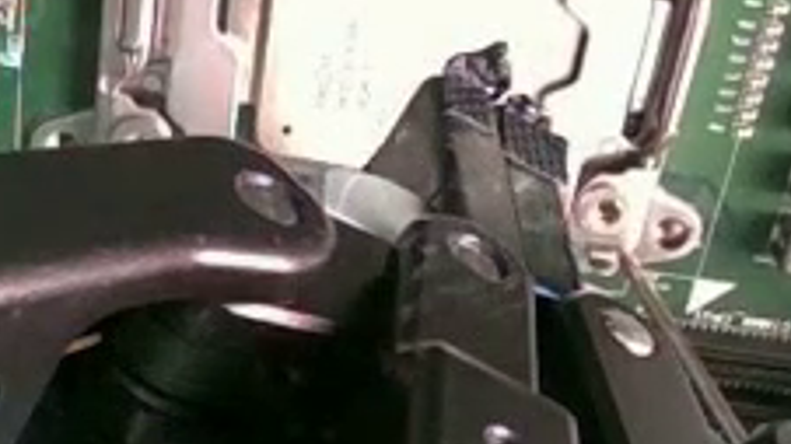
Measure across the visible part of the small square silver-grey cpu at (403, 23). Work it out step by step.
True span ≈ 4.3 cm
Edge pixels: (269, 9), (575, 43)
Span in the image = √((575 - 269)² + (43 - 9)²) = 308 px
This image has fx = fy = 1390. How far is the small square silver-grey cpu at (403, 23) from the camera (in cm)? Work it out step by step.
Depth = focal length · true span / span in the image = 1390 · 4.3 / 308 = 19.4 cm
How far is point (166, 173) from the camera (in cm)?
11.0
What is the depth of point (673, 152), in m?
0.209
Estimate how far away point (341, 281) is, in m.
0.116
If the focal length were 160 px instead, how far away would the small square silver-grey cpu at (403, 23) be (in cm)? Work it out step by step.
Depth = focal length · true span / span in the image = 160 · 4.3 / 308 = 2.2 cm
